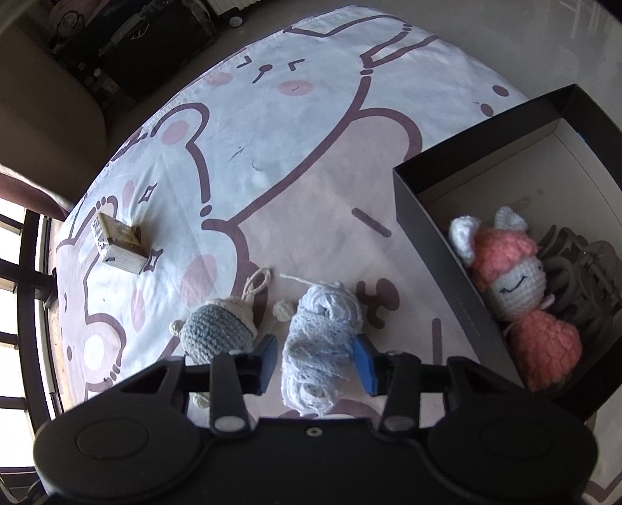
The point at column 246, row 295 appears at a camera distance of 22.5cm.
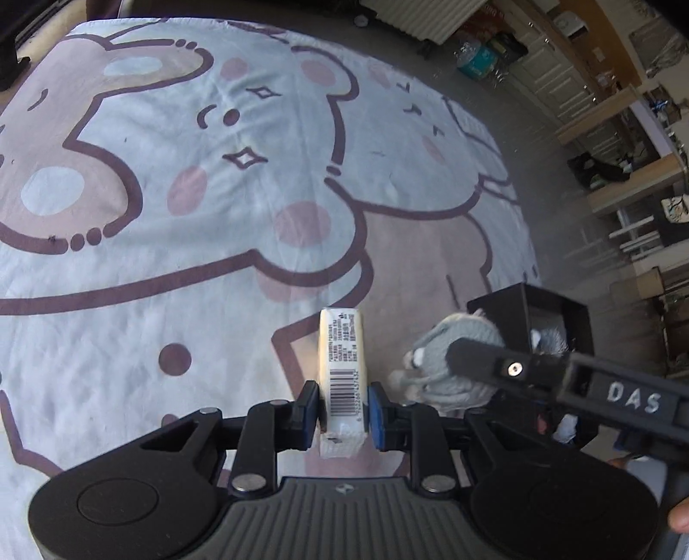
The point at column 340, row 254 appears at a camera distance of 25.0cm.
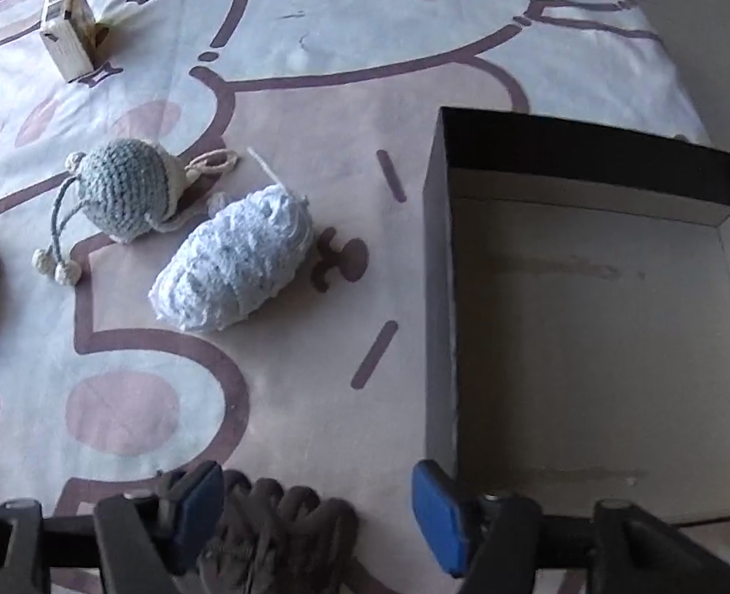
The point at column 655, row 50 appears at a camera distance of 36.1cm.
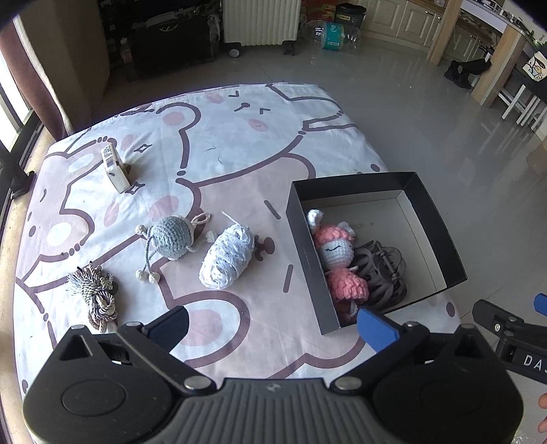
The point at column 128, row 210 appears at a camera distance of 34.4cm.
